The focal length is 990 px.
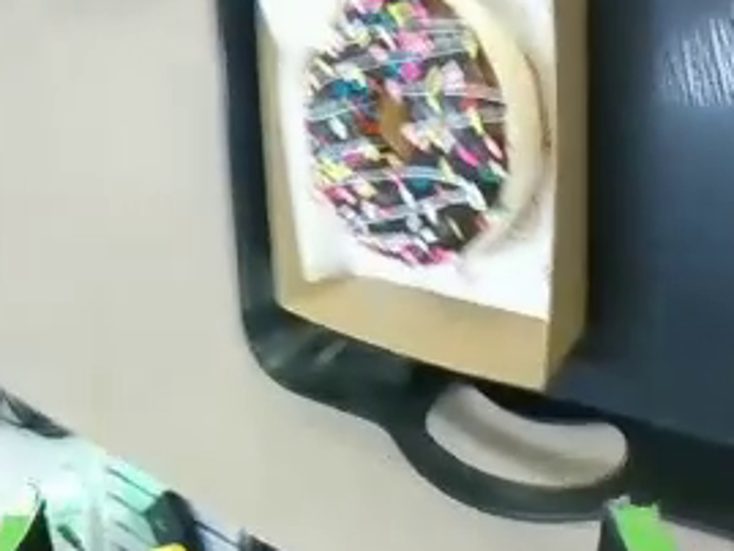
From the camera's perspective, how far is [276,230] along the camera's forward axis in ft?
1.259

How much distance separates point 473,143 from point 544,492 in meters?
0.116

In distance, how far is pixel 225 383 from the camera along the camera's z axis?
50.6 centimetres

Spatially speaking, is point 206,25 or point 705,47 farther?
point 206,25

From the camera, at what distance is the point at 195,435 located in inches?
21.21

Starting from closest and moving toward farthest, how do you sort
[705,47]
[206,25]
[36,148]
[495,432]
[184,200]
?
[705,47]
[495,432]
[206,25]
[184,200]
[36,148]

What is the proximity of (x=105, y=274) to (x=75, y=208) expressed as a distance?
50 mm

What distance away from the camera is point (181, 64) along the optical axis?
0.478m

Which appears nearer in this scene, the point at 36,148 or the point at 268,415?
the point at 268,415

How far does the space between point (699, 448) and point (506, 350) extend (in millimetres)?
69

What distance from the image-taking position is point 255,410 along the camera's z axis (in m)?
0.487

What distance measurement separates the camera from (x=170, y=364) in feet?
1.787

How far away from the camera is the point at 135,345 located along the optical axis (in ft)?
1.871

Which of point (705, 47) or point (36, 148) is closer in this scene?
point (705, 47)

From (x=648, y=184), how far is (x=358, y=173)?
0.096m

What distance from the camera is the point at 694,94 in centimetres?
27.7

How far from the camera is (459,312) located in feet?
1.066

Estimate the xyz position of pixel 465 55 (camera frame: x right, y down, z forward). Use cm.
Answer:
(3.0, -6.6, 29.1)

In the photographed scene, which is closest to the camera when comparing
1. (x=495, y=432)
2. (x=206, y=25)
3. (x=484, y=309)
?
(x=484, y=309)

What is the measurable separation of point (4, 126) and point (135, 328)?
201 mm

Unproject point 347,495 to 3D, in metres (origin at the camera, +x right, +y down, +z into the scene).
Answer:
(-0.008, 0.100, 0.445)

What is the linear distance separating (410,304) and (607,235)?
0.072 metres

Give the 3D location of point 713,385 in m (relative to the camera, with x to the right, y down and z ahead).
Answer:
(0.107, 0.034, 0.292)
